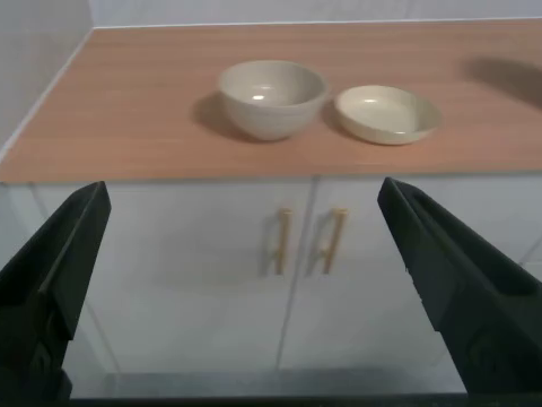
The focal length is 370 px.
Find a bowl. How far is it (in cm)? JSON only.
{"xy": [273, 92], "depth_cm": 54.1}
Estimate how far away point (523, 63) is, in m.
0.685
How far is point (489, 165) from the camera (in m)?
0.464
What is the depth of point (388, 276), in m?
0.679
